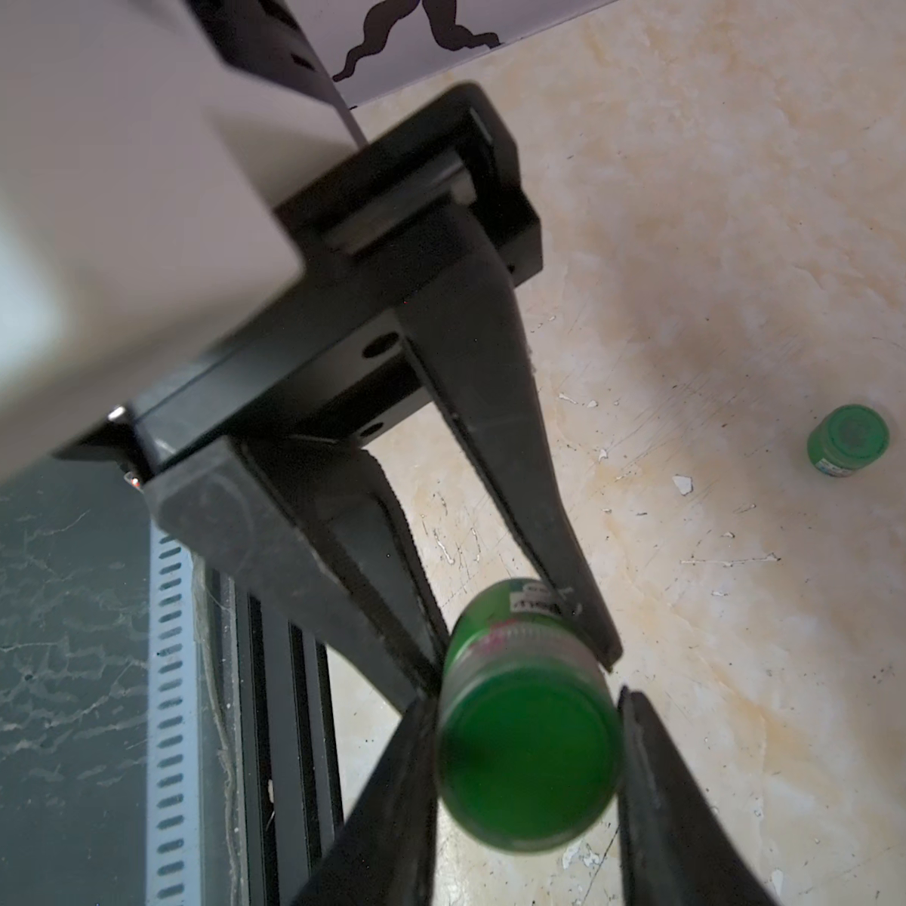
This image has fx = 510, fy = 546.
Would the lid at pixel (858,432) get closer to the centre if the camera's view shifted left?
No

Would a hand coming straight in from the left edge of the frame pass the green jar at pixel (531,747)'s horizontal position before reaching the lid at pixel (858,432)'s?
Yes

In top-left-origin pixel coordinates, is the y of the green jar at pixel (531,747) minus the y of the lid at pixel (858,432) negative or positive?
Positive

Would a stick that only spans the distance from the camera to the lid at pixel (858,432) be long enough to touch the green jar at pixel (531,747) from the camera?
Yes

